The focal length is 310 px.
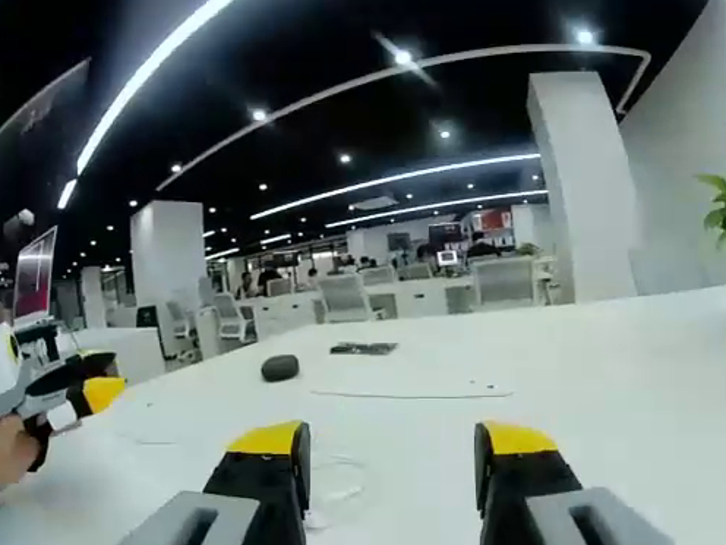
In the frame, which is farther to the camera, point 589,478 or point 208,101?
point 208,101

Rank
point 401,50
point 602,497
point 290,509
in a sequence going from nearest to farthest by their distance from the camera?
point 602,497, point 290,509, point 401,50

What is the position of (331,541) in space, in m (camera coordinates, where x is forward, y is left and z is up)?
(0.145, 0.026, -0.173)

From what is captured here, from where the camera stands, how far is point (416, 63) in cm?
220.6

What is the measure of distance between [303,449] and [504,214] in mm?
4610

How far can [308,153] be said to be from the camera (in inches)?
157.59

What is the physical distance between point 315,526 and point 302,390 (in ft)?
0.994

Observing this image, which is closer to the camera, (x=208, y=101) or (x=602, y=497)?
(x=602, y=497)

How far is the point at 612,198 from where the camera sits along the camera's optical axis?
173.1cm

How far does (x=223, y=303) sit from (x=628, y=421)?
3.577 m

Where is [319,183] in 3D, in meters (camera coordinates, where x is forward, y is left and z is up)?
(4.757, 0.697, 1.405)

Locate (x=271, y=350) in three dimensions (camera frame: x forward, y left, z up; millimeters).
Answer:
(784, 247, -204)

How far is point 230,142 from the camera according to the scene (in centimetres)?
335.6

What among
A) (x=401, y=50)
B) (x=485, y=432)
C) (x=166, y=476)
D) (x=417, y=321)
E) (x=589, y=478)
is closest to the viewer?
(x=485, y=432)

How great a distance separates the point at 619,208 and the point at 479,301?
1.359 m

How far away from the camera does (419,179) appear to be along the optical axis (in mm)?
4482

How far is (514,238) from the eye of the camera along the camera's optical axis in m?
4.045

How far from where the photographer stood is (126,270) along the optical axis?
4.122 m

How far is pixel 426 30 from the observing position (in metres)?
1.819

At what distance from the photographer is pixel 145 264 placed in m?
3.794

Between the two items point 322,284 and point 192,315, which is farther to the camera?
point 192,315

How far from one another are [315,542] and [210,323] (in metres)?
3.670

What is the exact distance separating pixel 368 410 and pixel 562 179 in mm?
2315
